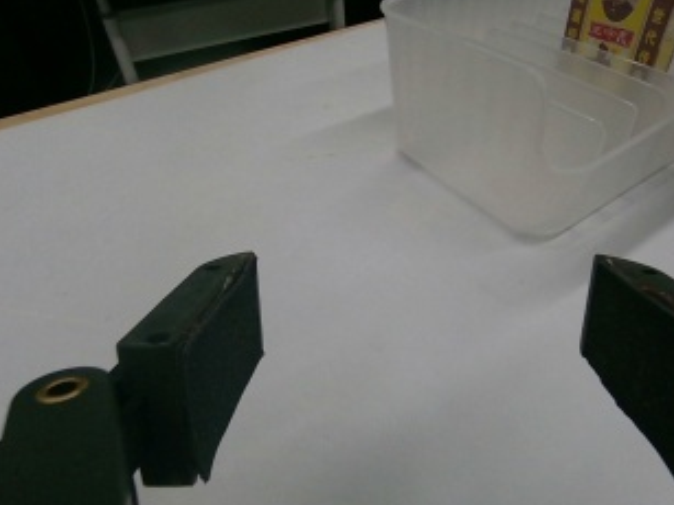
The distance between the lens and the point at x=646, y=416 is 7.9 cm.
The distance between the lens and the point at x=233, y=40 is 178.2 cm.
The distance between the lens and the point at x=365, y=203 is 28.5 cm.
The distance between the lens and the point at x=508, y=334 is 21.0 cm.
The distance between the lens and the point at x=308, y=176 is 30.9 cm.
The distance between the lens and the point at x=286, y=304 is 23.4 cm.
